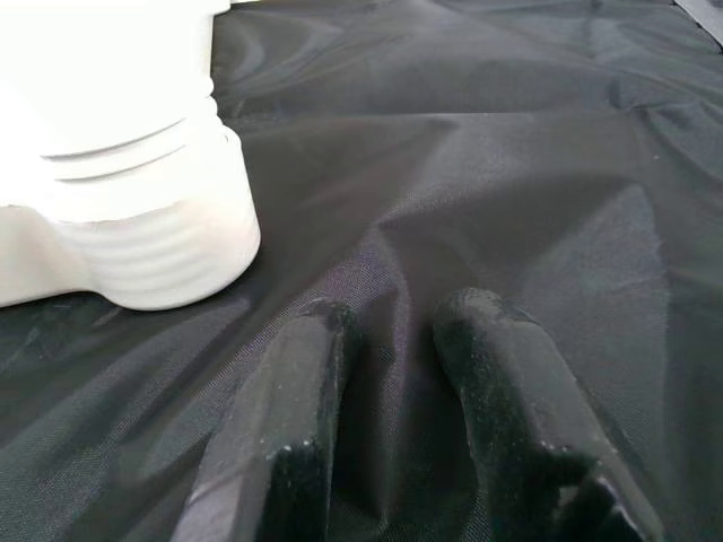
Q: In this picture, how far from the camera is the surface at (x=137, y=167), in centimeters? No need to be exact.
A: 10 cm
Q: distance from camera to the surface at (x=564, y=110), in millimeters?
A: 171 mm
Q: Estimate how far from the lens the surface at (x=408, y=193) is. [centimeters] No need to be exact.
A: 14 cm
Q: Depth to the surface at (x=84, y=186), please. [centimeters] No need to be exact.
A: 10 cm
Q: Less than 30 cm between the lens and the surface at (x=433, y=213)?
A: yep
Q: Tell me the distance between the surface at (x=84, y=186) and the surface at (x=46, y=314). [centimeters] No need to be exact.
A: 4 cm
